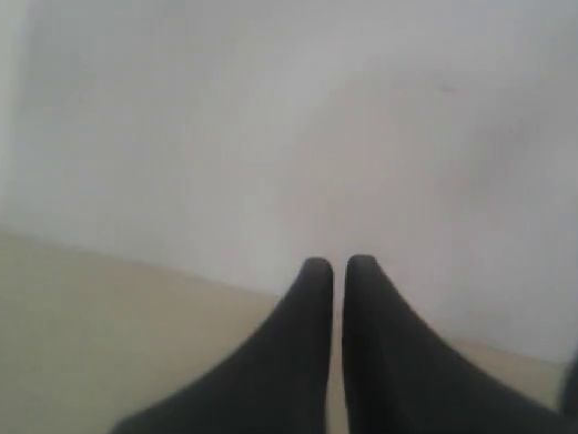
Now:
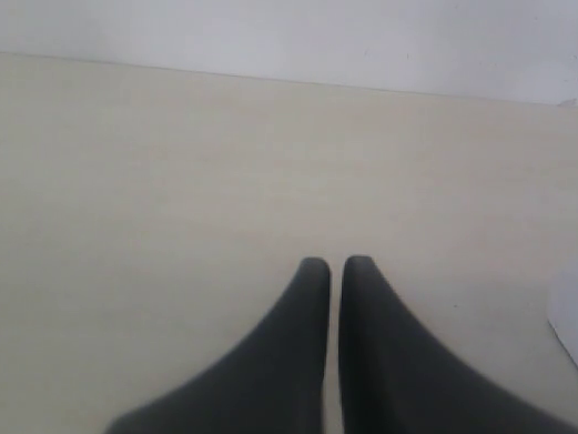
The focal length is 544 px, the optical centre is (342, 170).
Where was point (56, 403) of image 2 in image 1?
out of view
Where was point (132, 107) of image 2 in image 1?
[164, 318]
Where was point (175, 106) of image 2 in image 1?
[202, 322]
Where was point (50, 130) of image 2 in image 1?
[88, 336]
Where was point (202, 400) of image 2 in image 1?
on the gripper
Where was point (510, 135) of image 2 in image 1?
hidden
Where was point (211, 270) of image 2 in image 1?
out of view
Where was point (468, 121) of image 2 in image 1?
hidden
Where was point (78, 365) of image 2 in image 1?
out of view
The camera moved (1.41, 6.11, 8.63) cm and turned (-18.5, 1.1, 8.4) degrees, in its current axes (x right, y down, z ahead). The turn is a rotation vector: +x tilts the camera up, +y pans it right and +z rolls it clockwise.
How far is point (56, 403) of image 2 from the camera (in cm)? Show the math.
In image 1: out of view, so can't triangulate
Depth ≈ 30.2 cm
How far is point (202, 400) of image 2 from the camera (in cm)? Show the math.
In image 1: it moves with the camera, so can't triangulate
Depth ≈ 6.2 cm
